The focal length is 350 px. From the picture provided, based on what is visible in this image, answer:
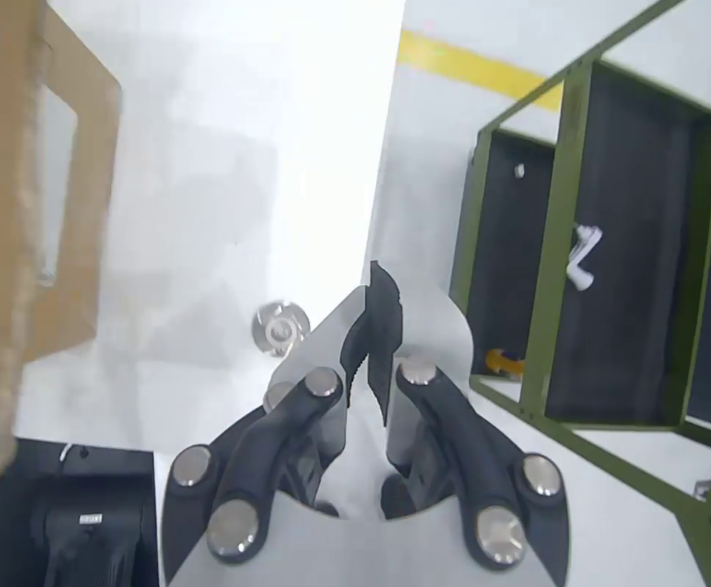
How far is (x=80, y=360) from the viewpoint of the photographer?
33.1cm

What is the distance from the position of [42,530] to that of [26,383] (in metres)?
0.542

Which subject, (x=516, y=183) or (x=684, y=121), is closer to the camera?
(x=684, y=121)

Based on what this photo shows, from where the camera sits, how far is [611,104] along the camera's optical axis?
601mm

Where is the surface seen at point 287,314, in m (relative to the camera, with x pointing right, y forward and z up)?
(-0.070, 0.358, -0.022)

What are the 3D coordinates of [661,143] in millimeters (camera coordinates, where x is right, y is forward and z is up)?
(633, 659, 312)

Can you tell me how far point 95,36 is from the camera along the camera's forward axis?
31.6 cm

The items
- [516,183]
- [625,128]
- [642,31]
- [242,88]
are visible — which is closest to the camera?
[242,88]

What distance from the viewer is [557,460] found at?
1.135 metres

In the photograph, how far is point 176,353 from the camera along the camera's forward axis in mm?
344

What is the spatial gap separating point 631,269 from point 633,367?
0.200 metres

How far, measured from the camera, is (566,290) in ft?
2.023

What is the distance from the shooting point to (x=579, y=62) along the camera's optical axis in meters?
0.580

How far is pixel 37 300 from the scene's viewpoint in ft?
0.795

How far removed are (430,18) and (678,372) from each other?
1.141 meters

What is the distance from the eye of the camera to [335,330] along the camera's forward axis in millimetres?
107

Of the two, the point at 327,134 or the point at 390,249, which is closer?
the point at 327,134

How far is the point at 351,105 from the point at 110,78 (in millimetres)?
216

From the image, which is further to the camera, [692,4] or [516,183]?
[692,4]

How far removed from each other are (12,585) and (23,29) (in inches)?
35.78

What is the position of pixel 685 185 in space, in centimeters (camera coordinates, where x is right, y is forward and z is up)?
(70.8, 67.8, 23.2)

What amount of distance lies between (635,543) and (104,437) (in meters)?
1.770

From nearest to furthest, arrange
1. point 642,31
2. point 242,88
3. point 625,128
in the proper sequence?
1. point 242,88
2. point 625,128
3. point 642,31
